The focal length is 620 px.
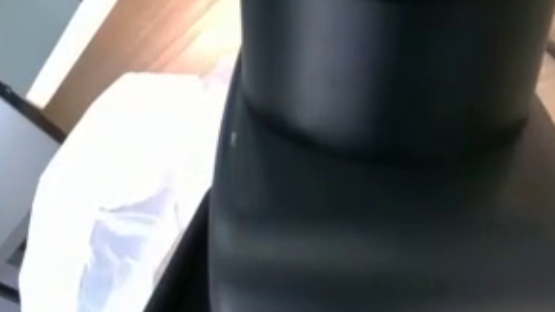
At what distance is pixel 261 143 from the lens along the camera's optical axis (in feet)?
0.227

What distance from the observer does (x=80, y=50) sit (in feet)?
1.627

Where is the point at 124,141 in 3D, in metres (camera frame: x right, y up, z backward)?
(-0.087, 0.007, -0.369)

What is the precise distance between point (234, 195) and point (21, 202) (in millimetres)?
648

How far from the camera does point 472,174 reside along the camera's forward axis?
64mm

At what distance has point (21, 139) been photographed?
0.604m

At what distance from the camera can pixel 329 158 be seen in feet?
0.218

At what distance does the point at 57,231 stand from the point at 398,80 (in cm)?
39.5

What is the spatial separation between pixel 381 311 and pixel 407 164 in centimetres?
1.6

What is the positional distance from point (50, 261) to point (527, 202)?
0.405 m

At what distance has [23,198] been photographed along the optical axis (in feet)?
2.138

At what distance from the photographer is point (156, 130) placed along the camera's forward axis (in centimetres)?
35.1

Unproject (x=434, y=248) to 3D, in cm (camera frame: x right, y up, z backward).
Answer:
(1.5, -0.9, -5.8)

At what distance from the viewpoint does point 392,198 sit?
6.2cm

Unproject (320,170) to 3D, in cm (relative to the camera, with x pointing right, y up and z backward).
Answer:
(0.5, -0.2, -6.5)

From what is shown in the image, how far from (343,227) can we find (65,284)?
0.401m

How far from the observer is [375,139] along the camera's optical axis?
0.210ft
